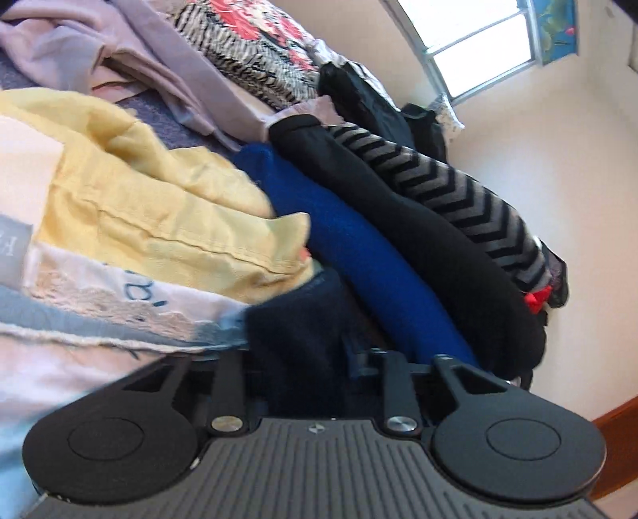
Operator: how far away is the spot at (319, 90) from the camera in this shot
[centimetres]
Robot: 43.3 centimetres from the camera.
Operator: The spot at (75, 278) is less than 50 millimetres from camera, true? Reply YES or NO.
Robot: NO
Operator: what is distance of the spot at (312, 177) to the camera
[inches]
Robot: Maybe 9.1 inches.
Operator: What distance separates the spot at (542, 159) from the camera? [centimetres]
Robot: Somewhere near 183.1 centimetres.
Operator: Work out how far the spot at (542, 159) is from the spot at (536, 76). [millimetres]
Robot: It's about 732 millimetres.
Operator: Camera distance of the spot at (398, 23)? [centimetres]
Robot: The depth is 118.9 centimetres.
